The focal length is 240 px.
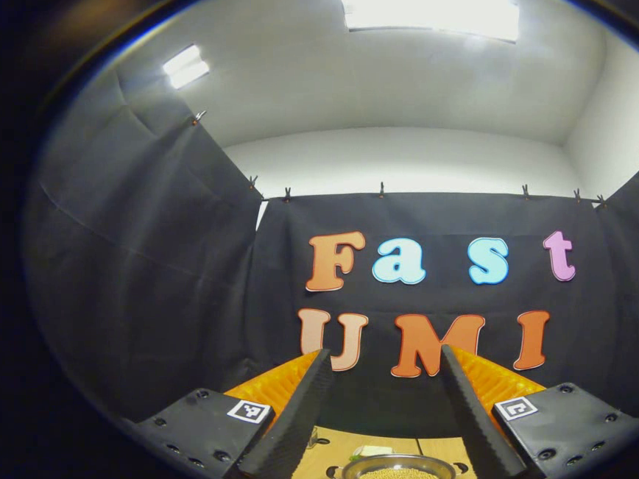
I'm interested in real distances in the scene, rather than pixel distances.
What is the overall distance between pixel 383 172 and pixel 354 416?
7.053ft

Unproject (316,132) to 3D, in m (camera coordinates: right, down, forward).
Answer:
(-0.111, -1.491, 2.638)

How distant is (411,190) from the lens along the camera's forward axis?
1.180 metres

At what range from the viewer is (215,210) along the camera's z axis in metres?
0.988

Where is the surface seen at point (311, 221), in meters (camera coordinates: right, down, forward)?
(-0.043, -0.108, 1.229)

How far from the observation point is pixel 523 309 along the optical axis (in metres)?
0.637

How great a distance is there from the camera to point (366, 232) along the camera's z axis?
3.558 ft

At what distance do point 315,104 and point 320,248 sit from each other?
6.899 feet

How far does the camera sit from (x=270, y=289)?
3.609 feet

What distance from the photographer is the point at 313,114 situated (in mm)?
2417

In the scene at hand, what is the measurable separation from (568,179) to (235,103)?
402.3 centimetres

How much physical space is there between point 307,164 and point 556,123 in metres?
3.089

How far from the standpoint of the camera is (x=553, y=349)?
48.4 centimetres

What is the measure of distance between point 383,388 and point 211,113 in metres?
3.470

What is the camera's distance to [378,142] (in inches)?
89.94

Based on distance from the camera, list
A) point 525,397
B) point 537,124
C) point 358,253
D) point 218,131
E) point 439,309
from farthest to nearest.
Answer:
1. point 218,131
2. point 537,124
3. point 358,253
4. point 439,309
5. point 525,397

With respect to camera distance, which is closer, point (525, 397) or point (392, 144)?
point (525, 397)

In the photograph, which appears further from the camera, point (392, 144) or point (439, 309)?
point (392, 144)

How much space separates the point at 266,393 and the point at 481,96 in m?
2.874

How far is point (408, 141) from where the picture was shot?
2192mm

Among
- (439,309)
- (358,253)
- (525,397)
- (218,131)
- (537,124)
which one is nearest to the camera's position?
(525,397)

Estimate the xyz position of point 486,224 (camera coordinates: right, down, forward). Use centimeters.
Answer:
(74.7, -8.5, 87.0)

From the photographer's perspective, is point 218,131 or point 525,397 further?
point 218,131
